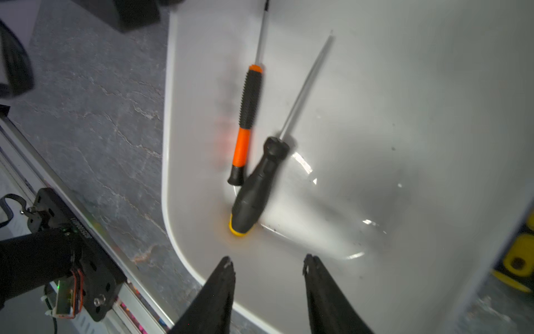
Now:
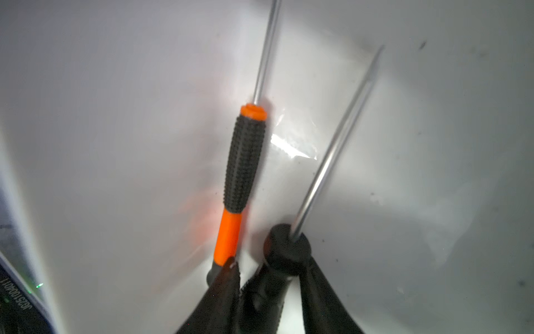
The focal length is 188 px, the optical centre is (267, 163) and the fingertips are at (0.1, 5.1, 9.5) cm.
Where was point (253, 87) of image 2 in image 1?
[255, 56]
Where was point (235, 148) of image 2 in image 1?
[247, 89]
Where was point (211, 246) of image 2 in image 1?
[230, 158]
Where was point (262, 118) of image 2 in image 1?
[260, 73]
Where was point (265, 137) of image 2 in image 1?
[260, 84]
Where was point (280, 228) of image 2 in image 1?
[269, 137]
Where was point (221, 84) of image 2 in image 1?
[237, 56]
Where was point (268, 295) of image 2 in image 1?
[264, 173]
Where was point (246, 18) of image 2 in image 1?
[251, 21]
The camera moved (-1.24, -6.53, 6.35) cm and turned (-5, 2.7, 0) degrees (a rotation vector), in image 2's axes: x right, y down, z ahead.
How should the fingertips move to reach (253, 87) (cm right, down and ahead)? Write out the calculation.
Match in image 1: (255, 56)
Lens distortion: small, but non-square pixels can throw off triangulation
Estimated depth ≈ 8.5 cm
Right of the camera ≈ -0.6 cm
Down from the camera ≈ -3.2 cm
Offset = (right, down, depth) − fingertips = (-0.6, -3.2, 8.5) − (0.1, 5.1, 9.5) = (-0.7, -8.3, -1.0) cm
Is that point where the fingertips would close? no
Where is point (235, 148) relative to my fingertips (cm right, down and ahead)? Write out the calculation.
Match in image 1: (247, 89)
Lens distortion: small, but non-square pixels can throw off triangulation
Estimated depth ≈ 8.3 cm
Right of the camera = (x − centre x) × depth / focal length = (235 − 267) × 8.3 / 188 = -1.4 cm
Down from the camera = (y − centre y) × depth / focal length = (148 − 163) × 8.3 / 188 = -0.7 cm
Offset = (right, down, depth) − fingertips = (-1.4, -0.7, 8.3) − (0.1, 5.1, 9.5) = (-1.5, -5.8, -1.2) cm
Is that point where the fingertips would close? no
